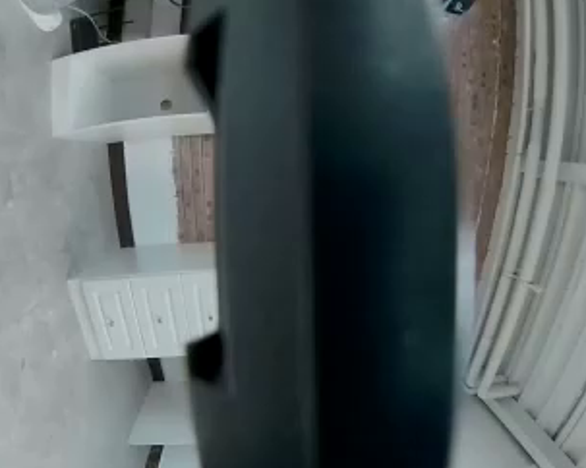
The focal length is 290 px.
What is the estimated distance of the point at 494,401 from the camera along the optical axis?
179.1 cm

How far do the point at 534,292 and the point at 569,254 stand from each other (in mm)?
411

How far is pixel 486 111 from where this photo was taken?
1.818 metres

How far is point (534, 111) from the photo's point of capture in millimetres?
1656

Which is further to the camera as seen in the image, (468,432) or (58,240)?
(468,432)

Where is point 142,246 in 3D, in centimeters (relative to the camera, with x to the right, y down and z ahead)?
(-88.2, 3.9, 166.1)

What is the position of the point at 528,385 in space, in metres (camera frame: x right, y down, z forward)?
(1.926, 1.096, 1.698)

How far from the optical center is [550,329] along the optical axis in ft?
5.478

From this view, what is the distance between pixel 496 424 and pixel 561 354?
30.80 inches

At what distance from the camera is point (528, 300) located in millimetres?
1861

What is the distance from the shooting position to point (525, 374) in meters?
1.779

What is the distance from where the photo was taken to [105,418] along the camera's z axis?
1122mm

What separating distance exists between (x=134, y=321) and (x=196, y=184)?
0.859 metres

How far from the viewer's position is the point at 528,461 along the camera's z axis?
50.21 inches

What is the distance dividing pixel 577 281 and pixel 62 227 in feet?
9.766

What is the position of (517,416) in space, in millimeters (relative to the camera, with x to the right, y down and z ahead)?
(1789, 1317, 1592)

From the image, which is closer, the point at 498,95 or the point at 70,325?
the point at 70,325

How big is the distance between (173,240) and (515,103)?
97.33 inches

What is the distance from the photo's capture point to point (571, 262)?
63.68 inches

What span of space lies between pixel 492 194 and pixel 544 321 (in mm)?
1066

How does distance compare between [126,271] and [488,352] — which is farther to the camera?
[488,352]
